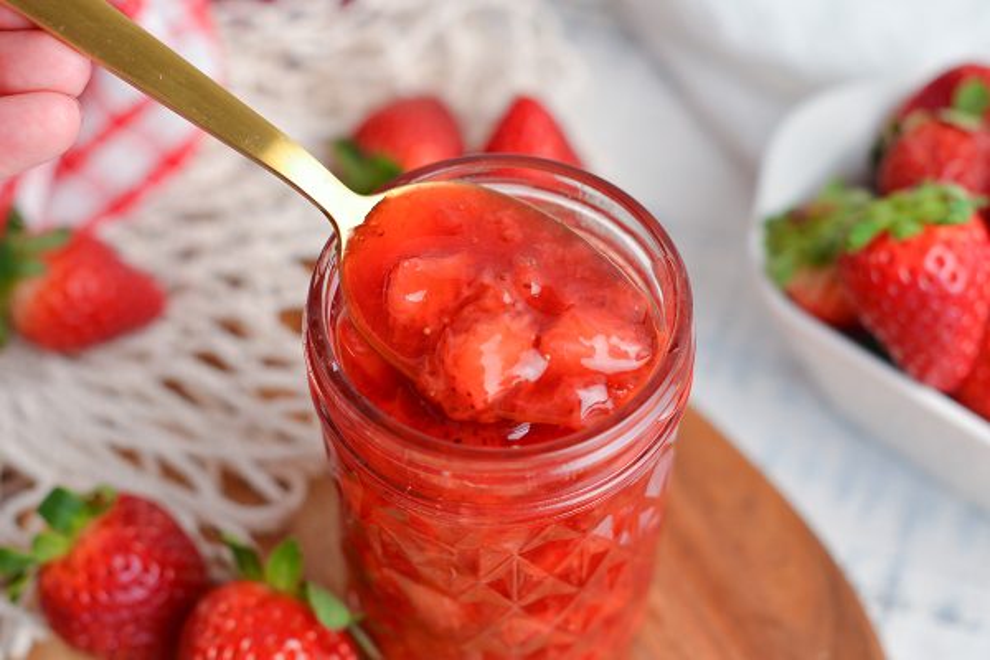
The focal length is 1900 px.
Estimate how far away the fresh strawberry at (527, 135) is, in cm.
47.2
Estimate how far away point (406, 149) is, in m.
0.489
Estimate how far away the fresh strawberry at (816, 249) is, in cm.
46.8
